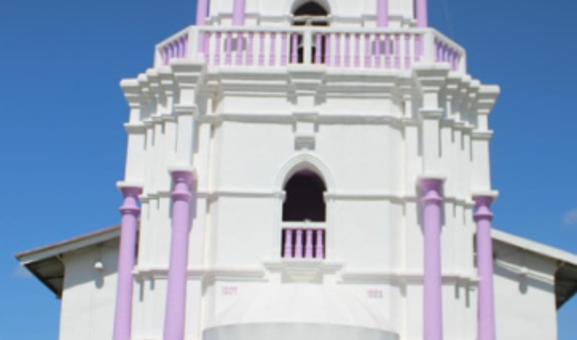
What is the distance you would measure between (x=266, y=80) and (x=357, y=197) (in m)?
2.75

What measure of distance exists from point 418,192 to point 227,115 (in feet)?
12.3

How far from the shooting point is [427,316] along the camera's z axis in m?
17.0

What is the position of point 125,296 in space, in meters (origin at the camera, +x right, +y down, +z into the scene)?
(-2.98, 2.29, 18.52)

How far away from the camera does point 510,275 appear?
854 inches

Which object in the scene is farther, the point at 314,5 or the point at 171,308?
the point at 314,5

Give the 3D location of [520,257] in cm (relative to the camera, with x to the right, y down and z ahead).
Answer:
(502, 189, 2183)

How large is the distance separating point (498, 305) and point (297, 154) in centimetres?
614

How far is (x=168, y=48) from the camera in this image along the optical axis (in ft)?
65.2

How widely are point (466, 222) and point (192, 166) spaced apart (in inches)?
200

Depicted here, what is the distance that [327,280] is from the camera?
17.7m

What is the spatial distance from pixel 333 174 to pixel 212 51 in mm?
3332

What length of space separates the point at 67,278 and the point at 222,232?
5.79 meters

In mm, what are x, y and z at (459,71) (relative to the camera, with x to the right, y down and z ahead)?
(3298, -1903, 19366)

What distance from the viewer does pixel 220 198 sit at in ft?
59.9

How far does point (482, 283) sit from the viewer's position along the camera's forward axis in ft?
58.8

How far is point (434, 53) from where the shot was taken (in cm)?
1890

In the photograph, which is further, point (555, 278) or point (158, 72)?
point (555, 278)

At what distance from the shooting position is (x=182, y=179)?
17.7 metres

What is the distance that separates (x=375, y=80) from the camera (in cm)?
1859

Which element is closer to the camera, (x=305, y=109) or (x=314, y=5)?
(x=305, y=109)
